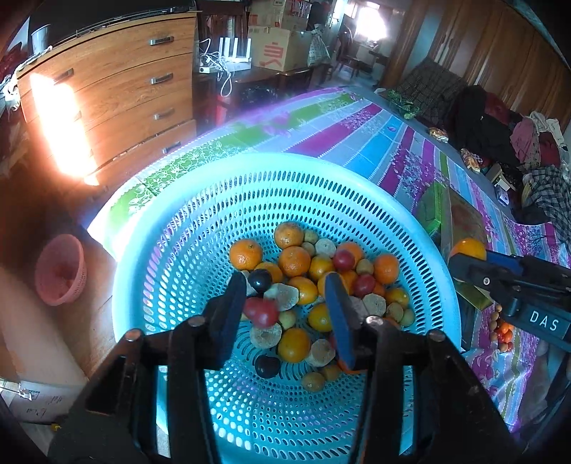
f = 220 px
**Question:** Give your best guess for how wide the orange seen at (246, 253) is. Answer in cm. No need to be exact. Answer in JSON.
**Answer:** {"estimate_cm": 4}

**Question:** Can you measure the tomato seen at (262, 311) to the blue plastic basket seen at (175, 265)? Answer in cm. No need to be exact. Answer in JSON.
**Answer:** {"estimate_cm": 10}

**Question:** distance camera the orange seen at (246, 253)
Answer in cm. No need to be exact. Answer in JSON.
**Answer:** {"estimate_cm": 25}

